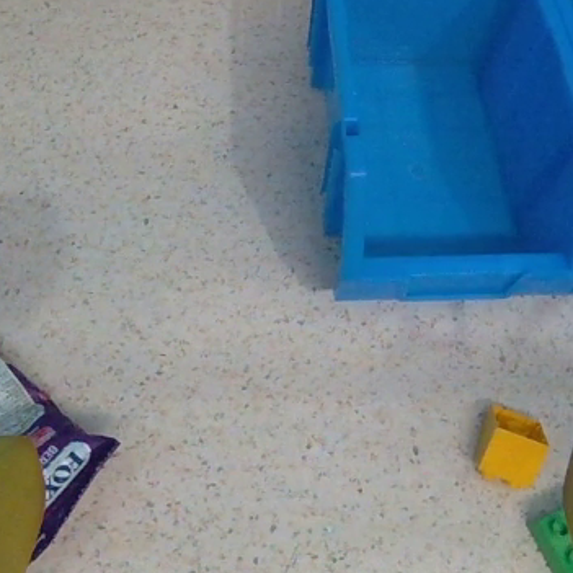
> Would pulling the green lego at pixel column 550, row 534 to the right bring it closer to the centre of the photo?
no
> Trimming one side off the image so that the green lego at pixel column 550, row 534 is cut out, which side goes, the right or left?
right
